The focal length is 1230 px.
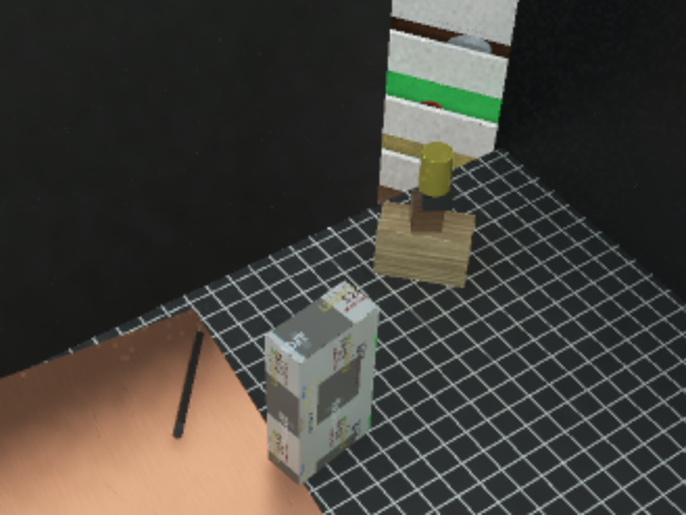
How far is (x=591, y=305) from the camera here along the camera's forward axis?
1.258 meters

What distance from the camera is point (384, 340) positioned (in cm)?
121.5

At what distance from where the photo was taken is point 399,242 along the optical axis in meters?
1.243

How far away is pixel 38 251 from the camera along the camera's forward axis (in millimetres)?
1432

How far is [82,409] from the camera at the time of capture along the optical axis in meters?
1.141

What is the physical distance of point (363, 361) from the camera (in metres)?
1.048

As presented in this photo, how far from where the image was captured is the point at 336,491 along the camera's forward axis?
1085 mm

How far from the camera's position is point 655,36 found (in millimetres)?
1160

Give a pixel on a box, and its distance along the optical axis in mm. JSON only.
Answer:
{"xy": [320, 380], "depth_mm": 1008}

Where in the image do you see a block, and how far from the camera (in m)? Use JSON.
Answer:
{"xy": [422, 249], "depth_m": 1.243}
